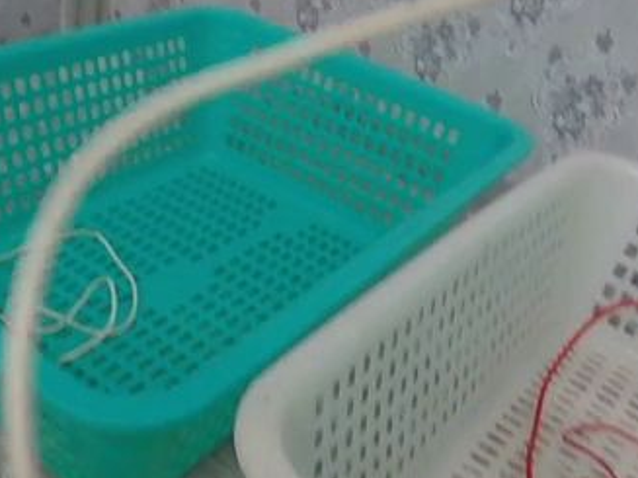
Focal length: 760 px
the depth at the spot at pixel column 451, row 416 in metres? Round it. 0.37m
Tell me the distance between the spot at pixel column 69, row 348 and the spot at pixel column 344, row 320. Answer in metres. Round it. 0.17m
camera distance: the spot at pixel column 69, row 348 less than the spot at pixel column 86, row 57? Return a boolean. True
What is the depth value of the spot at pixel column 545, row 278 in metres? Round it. 0.44m
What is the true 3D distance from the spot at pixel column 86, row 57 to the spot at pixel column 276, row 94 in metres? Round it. 0.14m
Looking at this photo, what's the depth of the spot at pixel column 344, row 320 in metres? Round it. 0.28m
